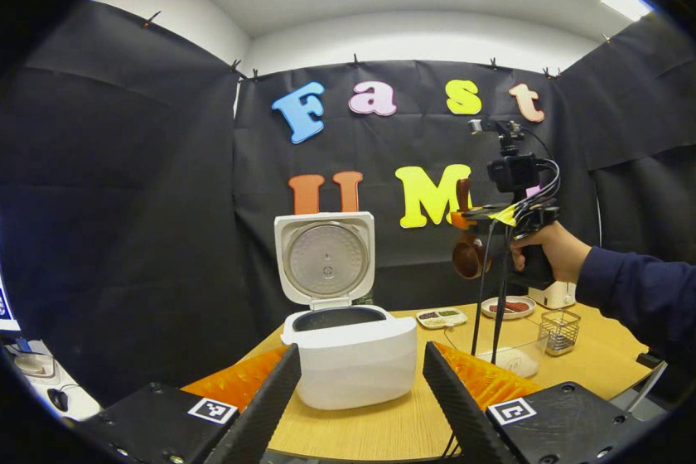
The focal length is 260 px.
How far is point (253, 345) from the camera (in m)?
0.960
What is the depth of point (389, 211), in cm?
104.1
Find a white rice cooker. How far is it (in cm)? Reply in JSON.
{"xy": [357, 345], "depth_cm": 33.1}
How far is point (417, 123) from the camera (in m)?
1.045
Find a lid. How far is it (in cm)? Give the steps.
Position in the image: (324, 241)
Edges: (278, 262), (373, 257)
Apparent size = √((373 − 278)² + (262 − 257)²) = 95 px
True size ≈ 21.7 cm
Depth = focal length × true size ÷ apparent size = 260 × 21.7 ÷ 95 = 59.4 cm
